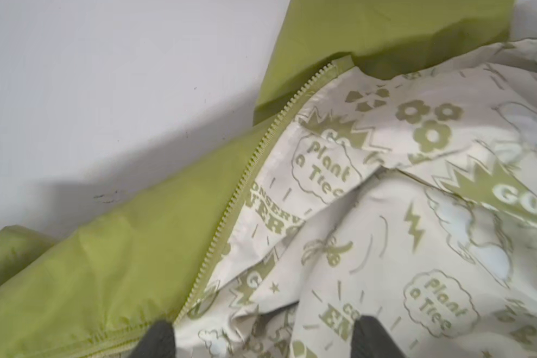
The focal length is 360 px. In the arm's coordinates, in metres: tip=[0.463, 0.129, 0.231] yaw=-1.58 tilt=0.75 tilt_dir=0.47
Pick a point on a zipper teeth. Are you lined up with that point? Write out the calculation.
Zipper teeth: at (257, 153)
Spot straight below the gripper: (323, 260)
Offset right in the picture ≈ -0.039 m
Offset up in the picture ≈ 0.059 m
Picture right, in the arm's axes = (cos(yaw), sin(yaw)) = (cos(-1.58), sin(-1.58)) = (-0.009, -1.000)
Picture up, in the arm's axes = (-sin(yaw), cos(yaw)) = (1.000, -0.009)
Move = offset right × picture right + offset up × picture up = -0.039 × (-0.009, -1.000) + 0.059 × (1.000, -0.009) = (0.059, 0.038) m
New position = tip + move = (0.463, 0.129) + (0.059, 0.038) = (0.522, 0.167) m
Length of the move = √(0.059² + 0.038²) = 0.070 m
Lined up (within 0.02 m)? 0.070 ≥ 0.02, so no
